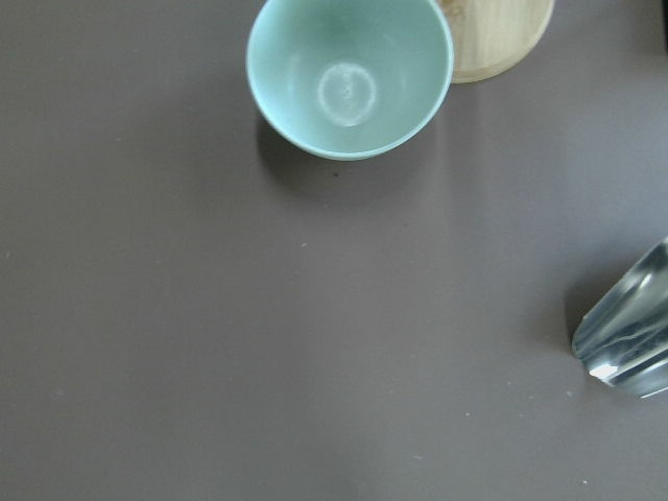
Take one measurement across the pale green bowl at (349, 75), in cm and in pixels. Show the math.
Real size ≈ 13.1 cm
Opposite edges: (248, 79), (450, 79)
Apparent size = 450 − 248 = 202 px
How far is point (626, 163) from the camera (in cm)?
36.4
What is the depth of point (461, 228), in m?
0.36
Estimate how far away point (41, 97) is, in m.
0.37
